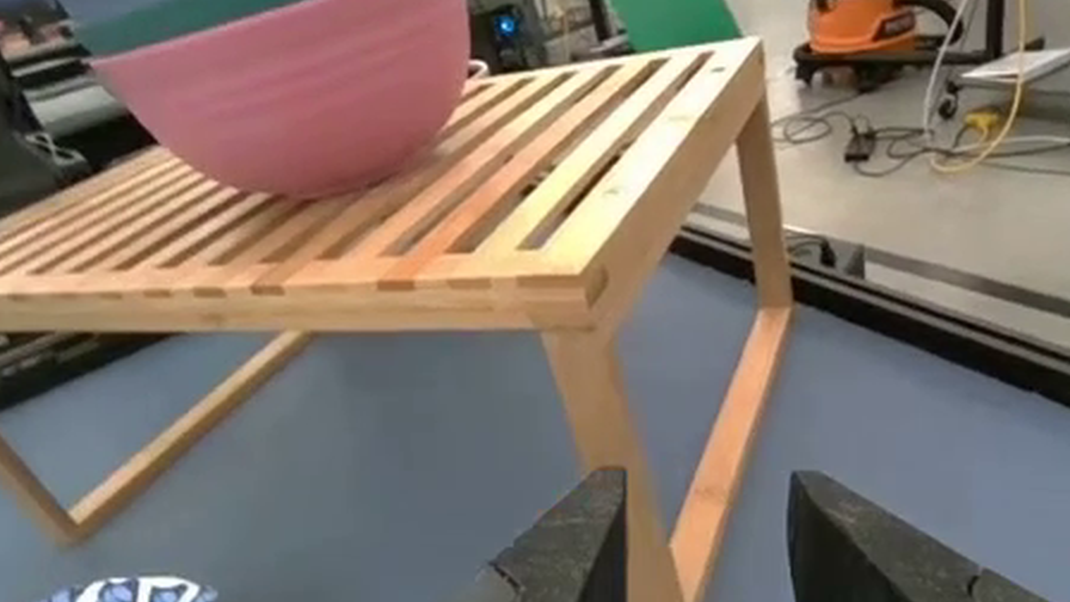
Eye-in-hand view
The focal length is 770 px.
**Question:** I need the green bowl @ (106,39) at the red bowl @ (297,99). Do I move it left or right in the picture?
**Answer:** Right.

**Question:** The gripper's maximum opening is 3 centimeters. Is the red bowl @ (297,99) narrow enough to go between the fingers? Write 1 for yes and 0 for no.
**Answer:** 0

